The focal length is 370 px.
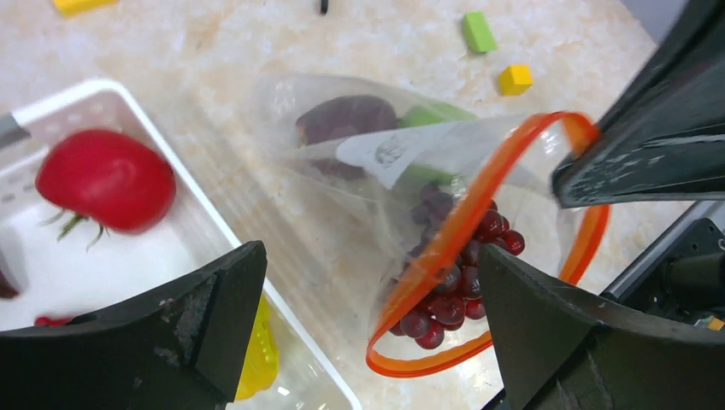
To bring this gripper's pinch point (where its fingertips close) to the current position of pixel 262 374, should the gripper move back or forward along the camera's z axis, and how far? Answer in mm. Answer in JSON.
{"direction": "forward", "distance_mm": 109}

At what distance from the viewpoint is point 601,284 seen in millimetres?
396

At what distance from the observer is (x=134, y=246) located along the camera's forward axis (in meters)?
0.301

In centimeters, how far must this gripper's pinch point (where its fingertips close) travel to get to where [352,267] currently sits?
19.5

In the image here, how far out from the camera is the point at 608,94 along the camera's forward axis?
0.475 metres

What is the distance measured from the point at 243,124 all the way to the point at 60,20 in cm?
19.2

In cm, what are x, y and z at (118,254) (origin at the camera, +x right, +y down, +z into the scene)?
(-20.3, 4.1, 29.7)

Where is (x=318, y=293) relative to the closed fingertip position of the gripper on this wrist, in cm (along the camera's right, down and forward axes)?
(-4.4, 5.9, 17.8)

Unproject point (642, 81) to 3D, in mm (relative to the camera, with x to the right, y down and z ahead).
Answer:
(104, -47, 139)

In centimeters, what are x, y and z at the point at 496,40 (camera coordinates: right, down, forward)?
(15.8, -20.4, 45.5)

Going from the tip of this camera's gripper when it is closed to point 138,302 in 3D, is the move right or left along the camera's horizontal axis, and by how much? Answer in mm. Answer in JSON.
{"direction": "left", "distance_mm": 54}

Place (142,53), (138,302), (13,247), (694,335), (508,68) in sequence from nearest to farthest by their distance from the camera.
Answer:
(694,335)
(138,302)
(13,247)
(142,53)
(508,68)

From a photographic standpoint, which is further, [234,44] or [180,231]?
[234,44]

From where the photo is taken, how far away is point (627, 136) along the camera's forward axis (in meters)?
0.136

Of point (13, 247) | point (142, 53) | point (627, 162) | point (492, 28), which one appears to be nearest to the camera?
point (627, 162)

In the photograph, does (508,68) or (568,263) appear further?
(508,68)

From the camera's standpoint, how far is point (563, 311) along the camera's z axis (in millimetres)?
81

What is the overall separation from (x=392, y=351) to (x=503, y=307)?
232 mm

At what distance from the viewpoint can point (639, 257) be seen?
1.366ft

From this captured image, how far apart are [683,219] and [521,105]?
24.3 cm

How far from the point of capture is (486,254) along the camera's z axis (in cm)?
13.7

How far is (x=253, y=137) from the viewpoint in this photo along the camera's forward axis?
352 millimetres

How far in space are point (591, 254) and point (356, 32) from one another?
1.101 ft

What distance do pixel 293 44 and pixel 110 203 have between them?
0.796 feet

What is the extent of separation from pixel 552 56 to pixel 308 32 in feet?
1.017

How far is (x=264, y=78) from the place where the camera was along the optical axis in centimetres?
37.1

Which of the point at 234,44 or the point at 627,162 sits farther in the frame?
the point at 234,44
